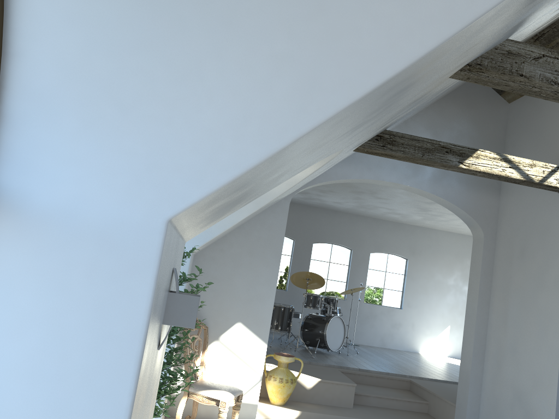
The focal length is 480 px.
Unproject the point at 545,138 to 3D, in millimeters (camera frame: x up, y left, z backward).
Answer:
(827, -3107, -5663)

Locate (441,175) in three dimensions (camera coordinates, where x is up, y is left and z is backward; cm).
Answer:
(43, -210, -625)

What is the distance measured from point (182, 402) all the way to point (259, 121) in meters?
4.34

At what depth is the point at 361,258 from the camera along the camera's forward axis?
11.3 meters

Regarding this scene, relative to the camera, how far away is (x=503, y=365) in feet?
18.6

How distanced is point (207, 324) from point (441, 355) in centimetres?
767

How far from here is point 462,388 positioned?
6.12 meters

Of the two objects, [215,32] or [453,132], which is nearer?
[215,32]

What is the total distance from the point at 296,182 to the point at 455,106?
3186 millimetres

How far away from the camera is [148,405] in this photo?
193cm

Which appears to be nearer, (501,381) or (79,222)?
(79,222)

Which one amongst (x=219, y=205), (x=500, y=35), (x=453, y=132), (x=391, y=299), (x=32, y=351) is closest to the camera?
(x=32, y=351)

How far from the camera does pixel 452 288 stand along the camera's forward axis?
1157 centimetres

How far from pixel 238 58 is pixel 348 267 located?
33.8 ft

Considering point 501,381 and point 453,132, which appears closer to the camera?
point 501,381

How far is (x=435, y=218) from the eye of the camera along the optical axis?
33.4 ft

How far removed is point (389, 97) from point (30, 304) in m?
1.42

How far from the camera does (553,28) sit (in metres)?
5.15

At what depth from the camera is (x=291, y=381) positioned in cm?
597

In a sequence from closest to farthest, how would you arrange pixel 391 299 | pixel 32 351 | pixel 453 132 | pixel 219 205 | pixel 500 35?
pixel 32 351 < pixel 219 205 < pixel 500 35 < pixel 453 132 < pixel 391 299

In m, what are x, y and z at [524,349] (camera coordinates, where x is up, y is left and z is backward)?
(-1.55, -2.72, -5.36)

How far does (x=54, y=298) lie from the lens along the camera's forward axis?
1286 millimetres

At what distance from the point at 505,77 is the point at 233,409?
4132mm
